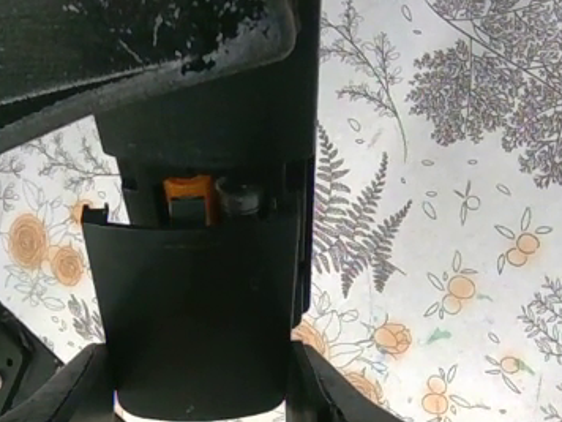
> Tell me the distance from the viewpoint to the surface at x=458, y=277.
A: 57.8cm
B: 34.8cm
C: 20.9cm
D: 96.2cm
B: 34.8cm
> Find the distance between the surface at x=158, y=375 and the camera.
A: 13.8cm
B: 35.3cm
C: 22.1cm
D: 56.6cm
A: 13.8cm
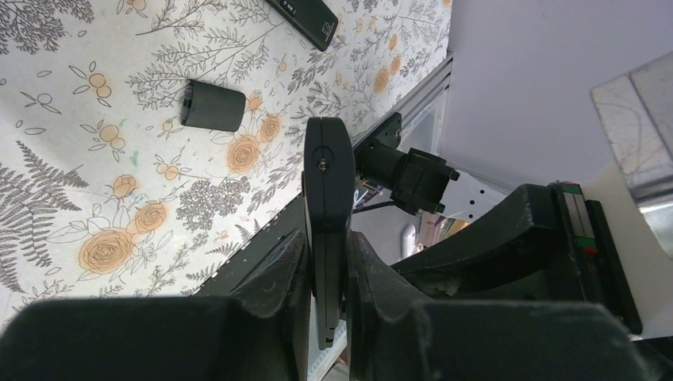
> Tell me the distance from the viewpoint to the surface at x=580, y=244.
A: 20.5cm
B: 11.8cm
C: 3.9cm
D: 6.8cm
B: 11.8cm
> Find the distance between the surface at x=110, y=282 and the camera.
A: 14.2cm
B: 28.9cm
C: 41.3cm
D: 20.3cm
B: 28.9cm
